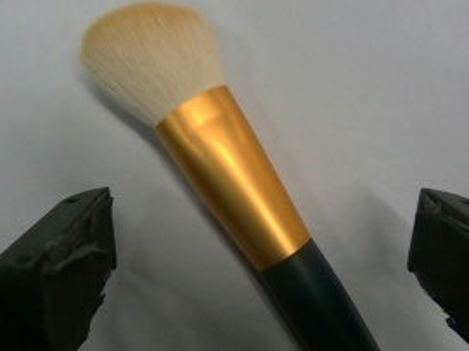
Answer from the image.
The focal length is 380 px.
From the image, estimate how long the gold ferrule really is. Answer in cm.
The longest visible dimension of the gold ferrule is 4.6 centimeters.
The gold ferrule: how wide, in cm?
A grasp on the gold ferrule requires a jaw opening of about 1.9 centimeters.
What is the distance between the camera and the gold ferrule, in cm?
The estimated depth of the gold ferrule from the camera is 9.5 centimeters.
